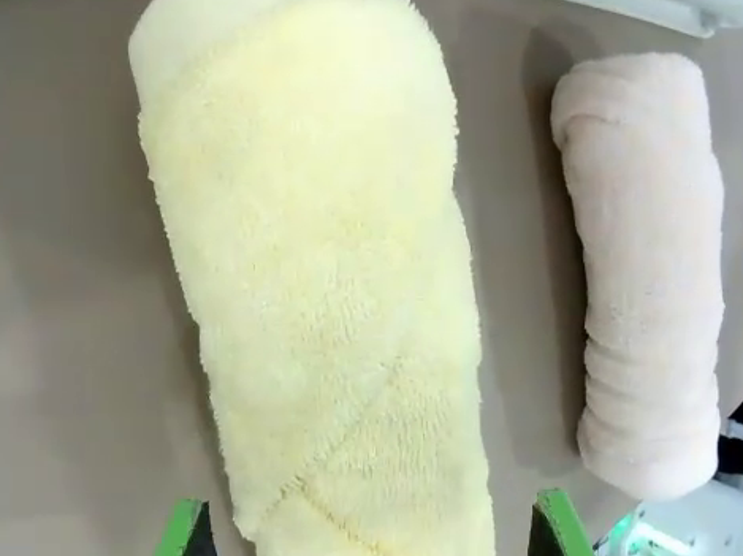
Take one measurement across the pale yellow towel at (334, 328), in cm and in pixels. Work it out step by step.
Actual size ≈ 7.3 cm
Opposite edges: (199, 345), (478, 311)
Size in the image = √((478 − 199)² + (345 − 311)²) = 281 px
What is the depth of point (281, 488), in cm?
14.2
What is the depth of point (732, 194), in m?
0.383
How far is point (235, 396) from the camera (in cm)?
13.9
